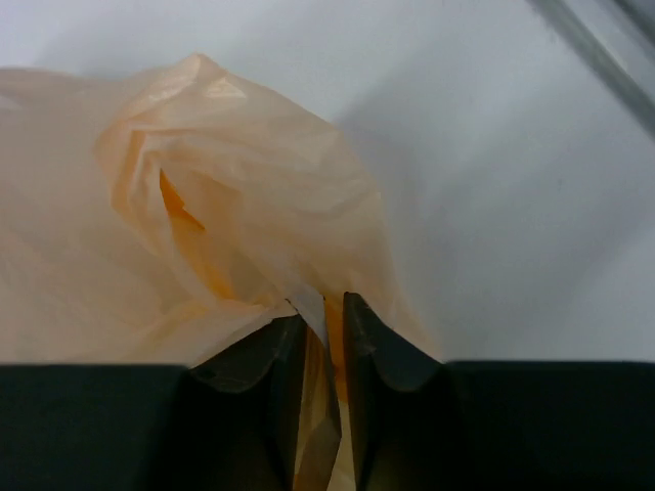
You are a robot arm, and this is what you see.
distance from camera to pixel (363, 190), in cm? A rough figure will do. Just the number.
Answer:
18
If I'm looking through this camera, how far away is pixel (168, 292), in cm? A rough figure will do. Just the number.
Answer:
20
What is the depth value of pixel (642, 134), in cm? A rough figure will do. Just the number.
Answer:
15
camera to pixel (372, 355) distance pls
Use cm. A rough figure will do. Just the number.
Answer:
9
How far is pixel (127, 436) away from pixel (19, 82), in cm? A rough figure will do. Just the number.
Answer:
25
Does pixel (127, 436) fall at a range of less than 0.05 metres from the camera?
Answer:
Yes
